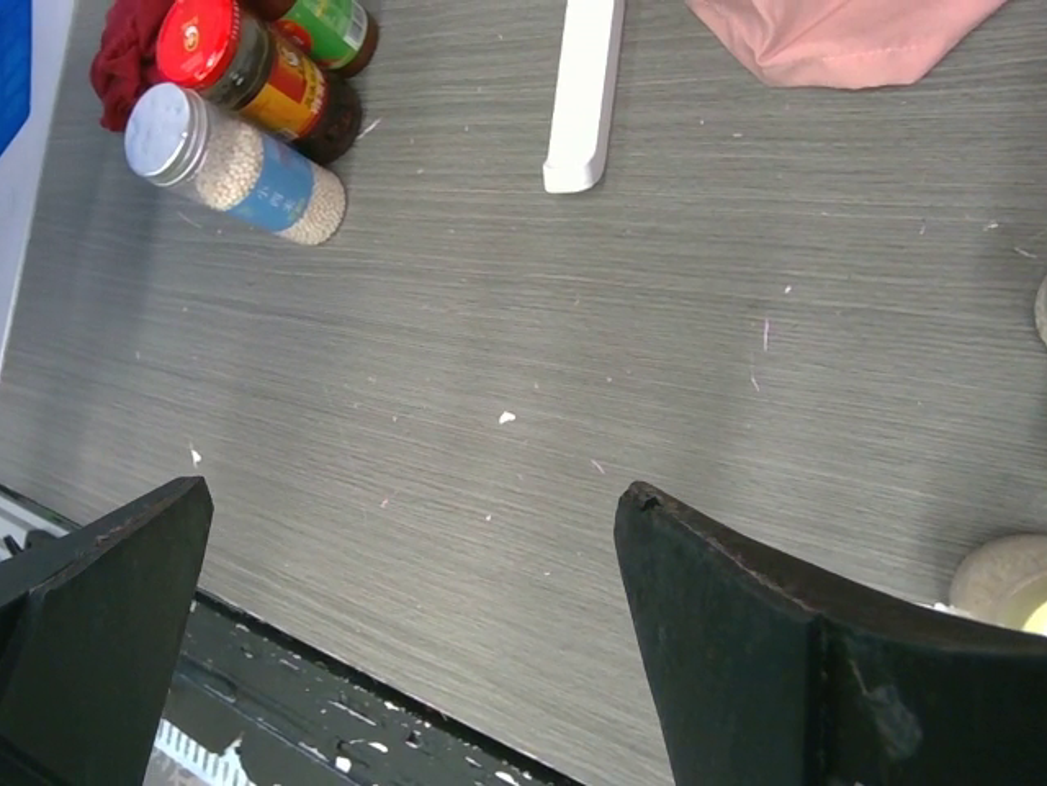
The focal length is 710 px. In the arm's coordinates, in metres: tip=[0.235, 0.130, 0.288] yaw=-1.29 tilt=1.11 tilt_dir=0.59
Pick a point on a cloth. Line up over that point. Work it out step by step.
Cloth: pixel (854, 45)
Where the gripper would land: (678, 499)
Gap right in the image ≈ 0.100 m
Gap up in the image ≈ 0.220 m
Image right, in the arm's axes = (cos(yaw), sin(yaw)) = (cos(-1.29), sin(-1.29)) = (0.277, -0.961)
Image up, in the arm's axes = (-sin(yaw), cos(yaw)) = (0.961, 0.277)
Move = gap right × image right + gap up × image up = 0.100 × (0.277, -0.961) + 0.220 × (0.961, 0.277) = (0.239, -0.035) m
Target = tip + move = (0.235, 0.130) + (0.239, -0.035) = (0.474, 0.095) m
Length of the move = √(0.239² + (-0.035)²) = 0.242 m
Lined up already (within 0.02 m)? 0.242 ≥ 0.02, so no
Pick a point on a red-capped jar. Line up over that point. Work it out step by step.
Red-capped jar: pixel (228, 58)
Where the gripper would land: (678, 499)
Gap right in the image ≈ -0.214 m
Gap up in the image ≈ 0.258 m
Image right, in the arm's axes = (cos(yaw), sin(yaw)) = (cos(-1.29), sin(-1.29)) = (0.277, -0.961)
Image up, in the arm's axes = (-sin(yaw), cos(yaw)) = (0.961, 0.277)
Move = gap right × image right + gap up × image up = -0.214 × (0.277, -0.961) + 0.258 × (0.961, 0.277) = (0.189, 0.277) m
Target = tip + move = (0.235, 0.130) + (0.189, 0.277) = (0.424, 0.407) m
Length of the move = √(0.189² + 0.277²) = 0.335 m
Lined up already (within 0.02 m)? 0.335 ≥ 0.02, so no
